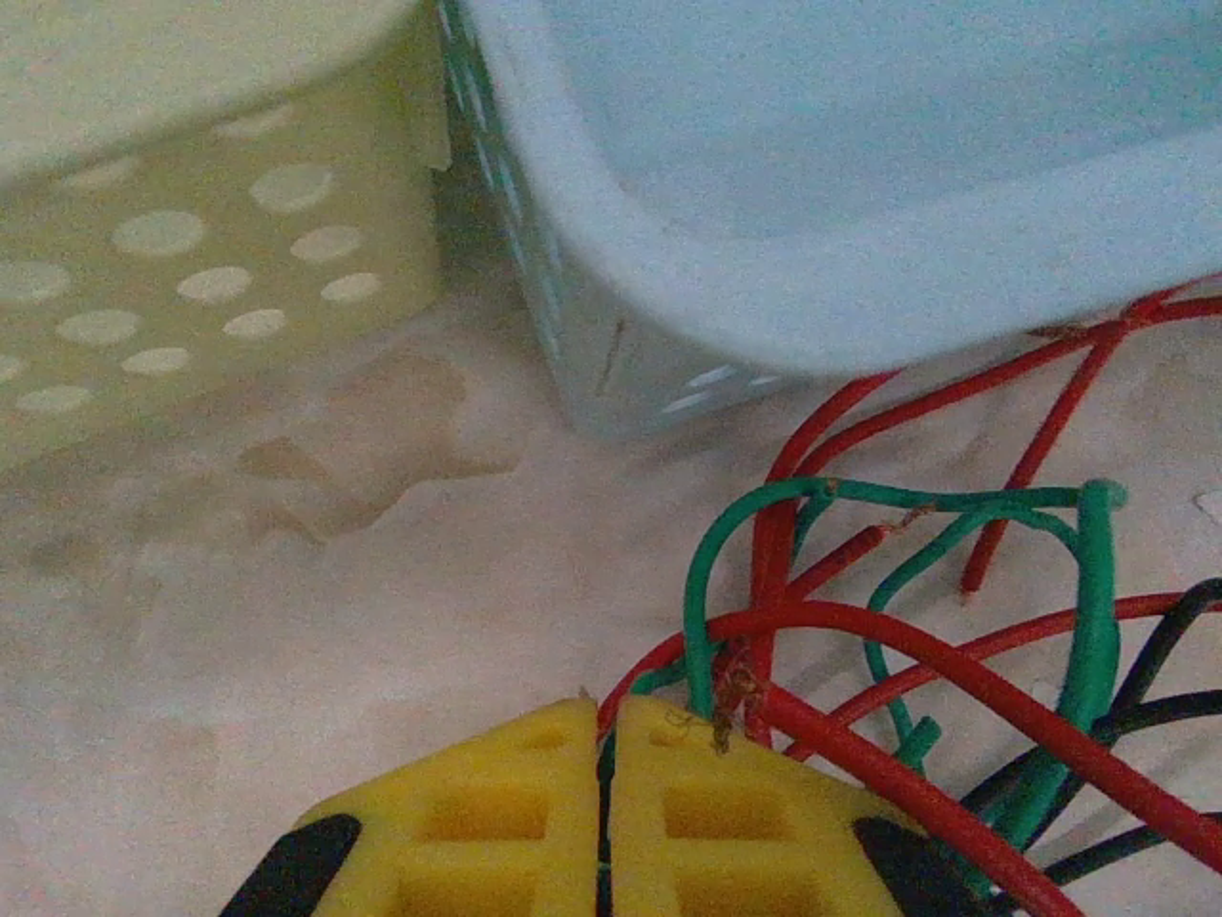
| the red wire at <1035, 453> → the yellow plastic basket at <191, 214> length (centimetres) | 13.6 |
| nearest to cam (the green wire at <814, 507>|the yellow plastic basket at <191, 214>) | yellow plastic basket |
